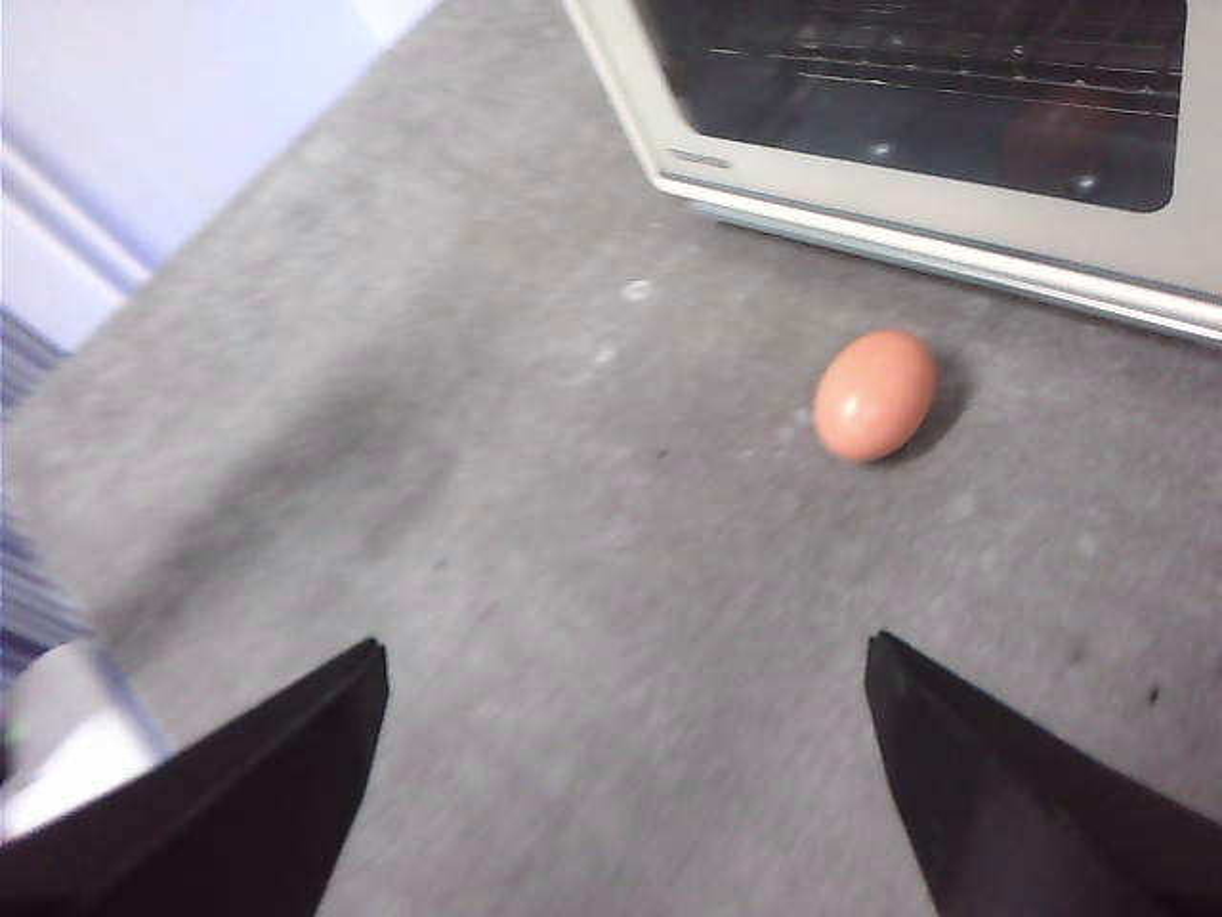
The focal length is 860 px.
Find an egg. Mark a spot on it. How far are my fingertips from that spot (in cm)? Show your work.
Where the fingertips would meet: pixel (632, 662), depth ~ 12.3 cm
Egg: pixel (877, 396), depth ~ 33.9 cm
Forward = object depth - fingertip depth = 33.9 - 12.3 = 21.6 cm
Right of the fingertips ~ 9.8 cm
Down from the fingertips ~ -5.3 cm
Distance = sqrt(forward**2 + right**2 + down**2) = sqrt(21.6**2 + 9.8**2 + (-5.3)**2) = 24.3 cm
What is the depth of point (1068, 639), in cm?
29.5
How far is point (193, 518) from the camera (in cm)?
52.8
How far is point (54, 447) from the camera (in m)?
0.645
